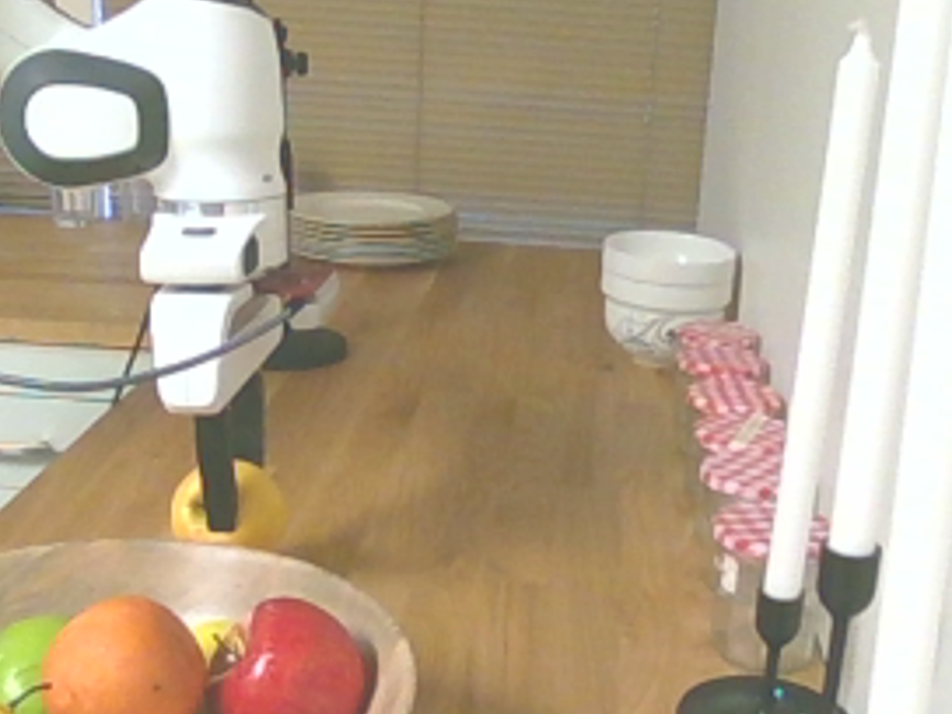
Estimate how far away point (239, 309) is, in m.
0.906
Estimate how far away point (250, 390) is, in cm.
97.8
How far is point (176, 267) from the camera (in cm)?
83.5
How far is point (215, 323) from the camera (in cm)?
83.5
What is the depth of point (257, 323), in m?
0.944
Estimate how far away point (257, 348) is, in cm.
94.4
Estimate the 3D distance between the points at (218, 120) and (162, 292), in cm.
11.2
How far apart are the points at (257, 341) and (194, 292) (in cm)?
10.7
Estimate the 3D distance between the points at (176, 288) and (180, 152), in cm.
8.8
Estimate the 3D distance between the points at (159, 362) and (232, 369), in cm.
5.6
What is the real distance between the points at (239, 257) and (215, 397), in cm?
8.7
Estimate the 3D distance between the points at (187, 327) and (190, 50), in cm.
17.0
